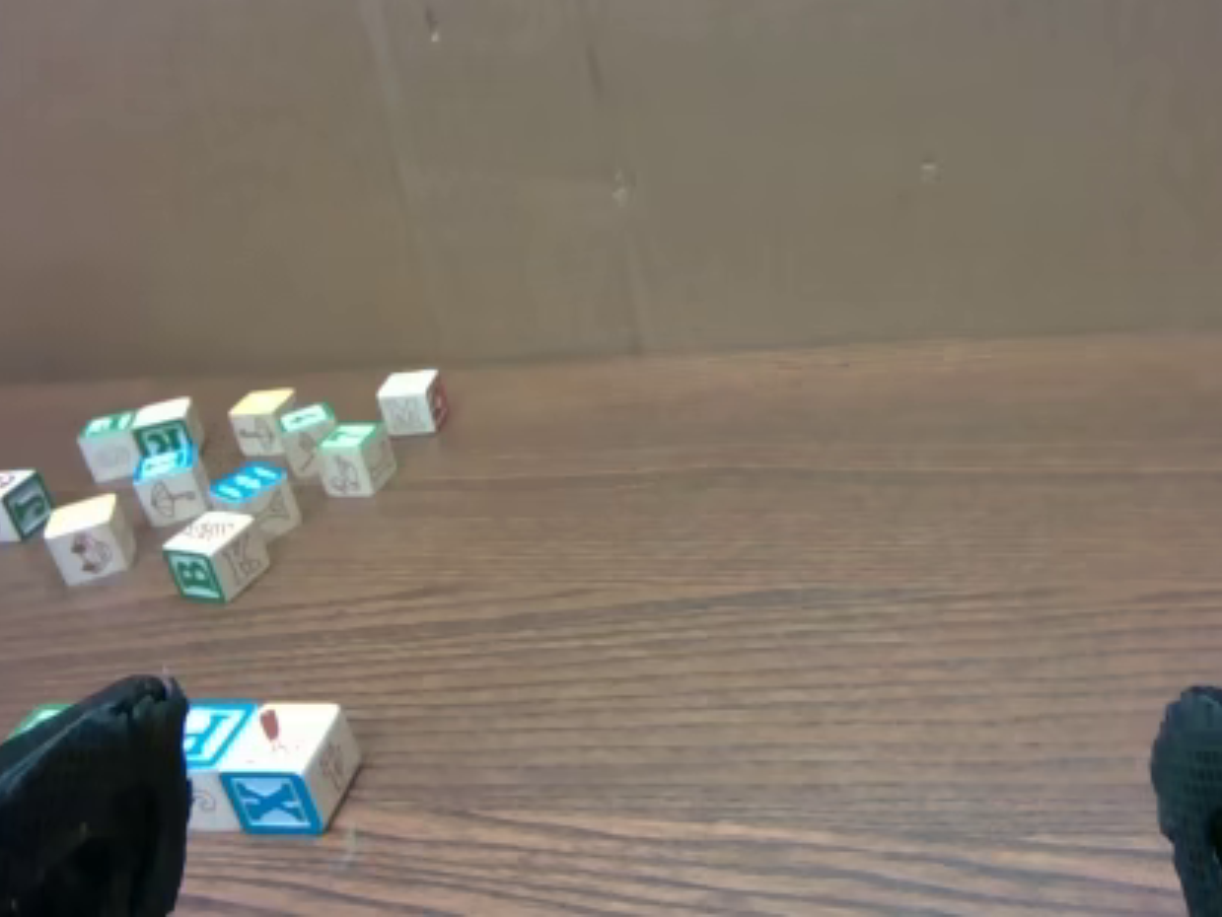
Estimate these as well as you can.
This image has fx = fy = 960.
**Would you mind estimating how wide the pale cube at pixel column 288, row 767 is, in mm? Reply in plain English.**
I'd estimate 44mm.

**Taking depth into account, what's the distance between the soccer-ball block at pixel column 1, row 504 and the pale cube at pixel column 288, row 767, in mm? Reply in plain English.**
I get 326mm.

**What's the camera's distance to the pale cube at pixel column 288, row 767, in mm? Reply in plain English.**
It's roughly 311mm from the lens.

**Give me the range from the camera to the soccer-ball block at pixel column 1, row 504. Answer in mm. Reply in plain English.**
Roughly 518mm.

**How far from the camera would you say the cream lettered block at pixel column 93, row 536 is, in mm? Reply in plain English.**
Around 475mm.

